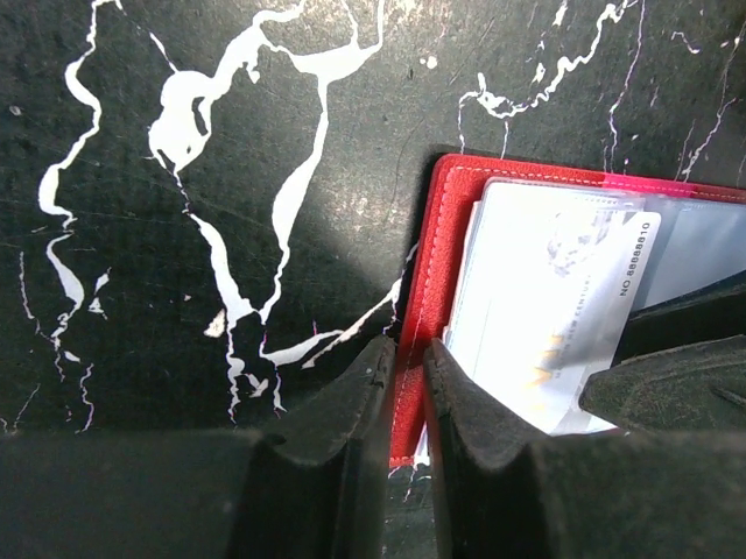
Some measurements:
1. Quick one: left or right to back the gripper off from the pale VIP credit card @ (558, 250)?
left
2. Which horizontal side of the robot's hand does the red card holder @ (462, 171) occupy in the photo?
right
